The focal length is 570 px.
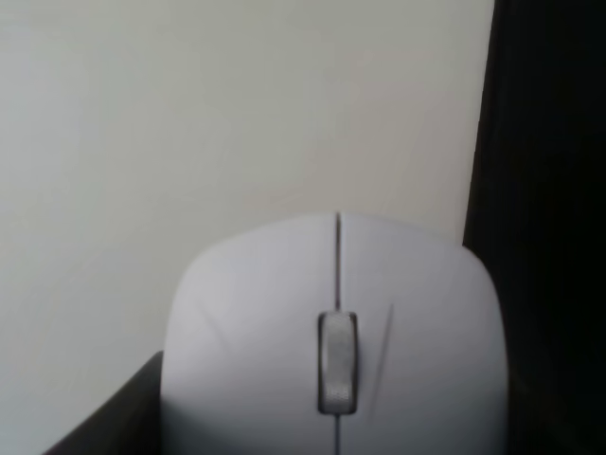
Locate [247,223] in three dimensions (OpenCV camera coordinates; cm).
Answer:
(-2.1, -0.1, 22.7)

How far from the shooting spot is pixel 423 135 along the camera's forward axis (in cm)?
21.6

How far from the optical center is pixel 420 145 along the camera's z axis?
0.217 m

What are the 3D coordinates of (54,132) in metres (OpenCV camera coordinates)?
(-0.093, -0.035, 0.218)

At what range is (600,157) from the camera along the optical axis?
0.688 feet

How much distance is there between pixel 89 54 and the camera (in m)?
0.211

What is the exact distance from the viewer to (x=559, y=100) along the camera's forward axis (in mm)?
205

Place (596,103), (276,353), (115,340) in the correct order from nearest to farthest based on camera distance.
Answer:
1. (276,353)
2. (596,103)
3. (115,340)

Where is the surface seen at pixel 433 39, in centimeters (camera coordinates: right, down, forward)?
(4.7, -6.6, 20.7)

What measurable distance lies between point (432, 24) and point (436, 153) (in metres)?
0.046

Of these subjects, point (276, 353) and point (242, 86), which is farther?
point (242, 86)

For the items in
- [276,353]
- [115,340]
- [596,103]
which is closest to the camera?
[276,353]

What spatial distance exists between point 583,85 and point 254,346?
0.552ft

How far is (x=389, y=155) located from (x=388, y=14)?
5.0 centimetres

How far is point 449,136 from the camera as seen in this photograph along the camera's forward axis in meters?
0.216

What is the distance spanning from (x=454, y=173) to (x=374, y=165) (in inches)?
1.20

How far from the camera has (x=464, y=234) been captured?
224mm

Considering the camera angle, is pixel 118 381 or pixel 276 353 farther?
pixel 118 381

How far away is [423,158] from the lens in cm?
21.8

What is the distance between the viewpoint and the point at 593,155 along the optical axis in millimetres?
210

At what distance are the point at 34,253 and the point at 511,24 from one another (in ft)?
0.652

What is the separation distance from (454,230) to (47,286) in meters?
0.164

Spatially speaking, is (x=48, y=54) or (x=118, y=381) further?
(x=118, y=381)
